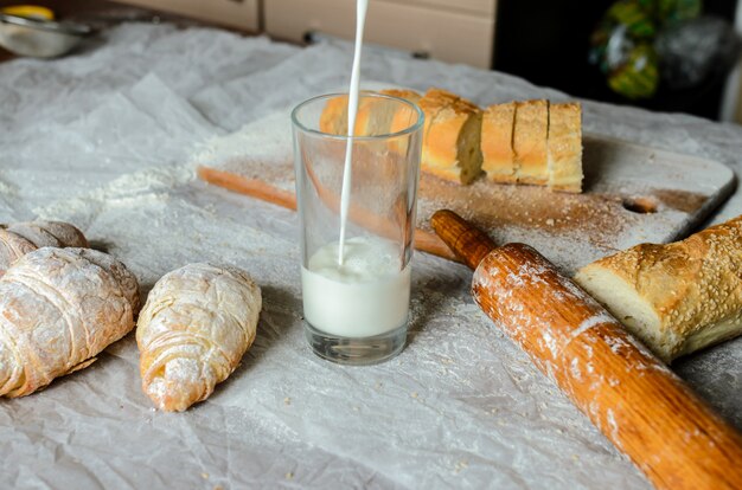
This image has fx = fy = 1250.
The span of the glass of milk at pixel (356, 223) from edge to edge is 0.056 m.
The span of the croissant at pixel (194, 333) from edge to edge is 0.054 m.
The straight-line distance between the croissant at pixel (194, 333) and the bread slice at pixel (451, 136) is 0.245 m.
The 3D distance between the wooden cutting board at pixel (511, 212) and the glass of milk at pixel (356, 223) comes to 0.164 m.
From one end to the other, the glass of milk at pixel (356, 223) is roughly 0.136 m.
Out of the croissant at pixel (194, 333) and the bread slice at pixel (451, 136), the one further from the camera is the bread slice.
